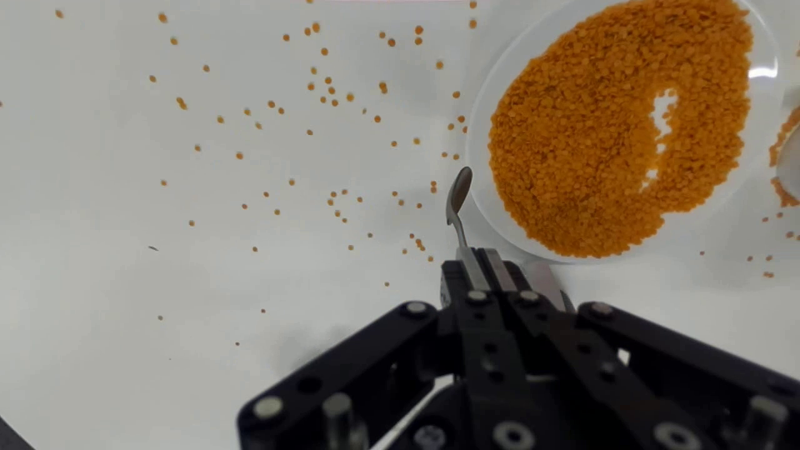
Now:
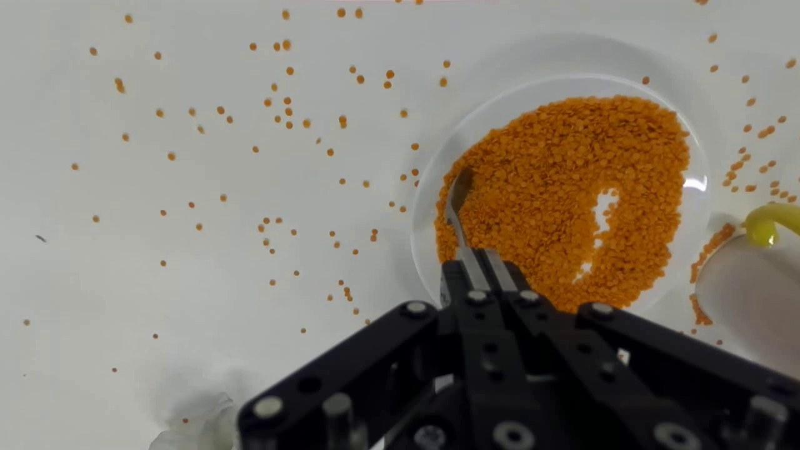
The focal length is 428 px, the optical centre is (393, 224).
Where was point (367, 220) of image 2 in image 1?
[424, 175]
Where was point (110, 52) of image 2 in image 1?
[166, 76]
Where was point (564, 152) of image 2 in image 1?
[610, 65]
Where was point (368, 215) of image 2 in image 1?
[424, 170]
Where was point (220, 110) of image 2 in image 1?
[271, 104]
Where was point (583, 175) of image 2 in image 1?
[634, 83]
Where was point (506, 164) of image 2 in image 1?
[551, 90]
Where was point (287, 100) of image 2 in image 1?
[328, 80]
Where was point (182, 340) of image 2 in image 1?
[286, 310]
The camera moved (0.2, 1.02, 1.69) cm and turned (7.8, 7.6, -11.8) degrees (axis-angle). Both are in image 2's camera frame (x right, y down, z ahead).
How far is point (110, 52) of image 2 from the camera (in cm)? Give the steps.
Match in image 1: (166, 76)
Lens distortion: small
With the camera's turn undone = (166, 76) rotated by (-7.8, -7.6, 11.8) degrees = (132, 80)
Disparity in y = 80 - 52 = 28 px
Pixels from centre = 80 - 224 = -144 px
Depth = (focal length · move down - pixels from centre · move ahead) / disparity = (428 · 1.02 - (-144) · 1.69) / 28 = (436.56 - (-243.36)) / 28 = 679.92 / 28 = 24.3 cm
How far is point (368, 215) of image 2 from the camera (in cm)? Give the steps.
Match in image 1: (424, 170)
Lens distortion: small
With the camera's turn undone = (424, 170) rotated by (-7.8, -7.6, 11.8) degrees = (372, 230)
Disparity in y = 230 - 215 = 15 px
Pixels from centre = 230 - 224 = 6 px
Depth = (focal length · move down - pixels from centre · move ahead) / disparity = (428 · 1.02 - 6 · 1.69) / 15 = (436.56 - 10.14) / 15 = 426.42 / 15 = 28.4 cm
